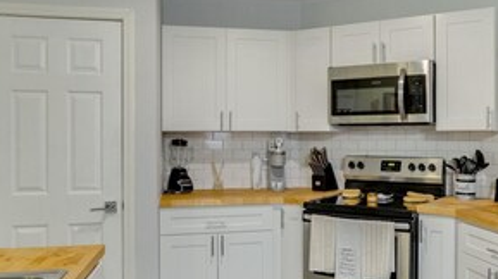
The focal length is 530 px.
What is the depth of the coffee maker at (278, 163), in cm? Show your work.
Opposite edges: (276, 136), (276, 191)
Actual span ≈ 40.7 cm
Apparent span = 191 − 136 = 55 px
Distance = focal length × actual span ÷ apparent span = 530 × 40.7 ÷ 55 = 392.2 cm
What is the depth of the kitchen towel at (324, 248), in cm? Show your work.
Opposite edges: (323, 215), (321, 272)
Actual span ≈ 35.9 cm
Apparent span = √((323 − 321)² + (272 − 215)²) = 57 px
Distance = focal length × actual span ÷ apparent span = 530 × 35.9 ÷ 57 = 333.8 cm
